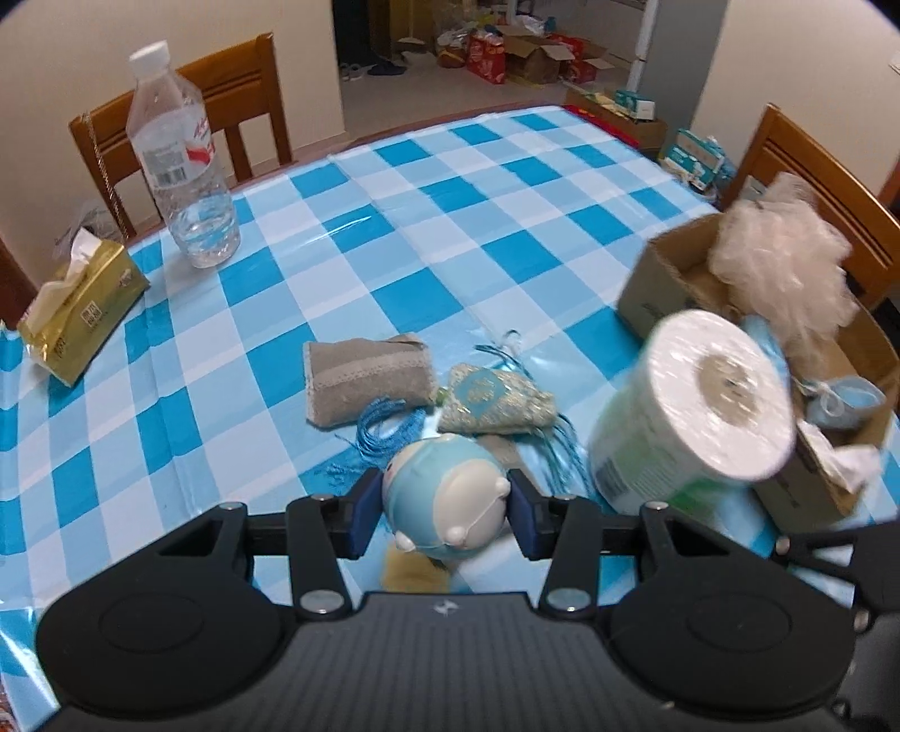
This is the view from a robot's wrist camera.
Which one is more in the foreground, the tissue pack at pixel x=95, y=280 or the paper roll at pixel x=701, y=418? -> paper roll
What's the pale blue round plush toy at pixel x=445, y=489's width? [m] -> 0.041
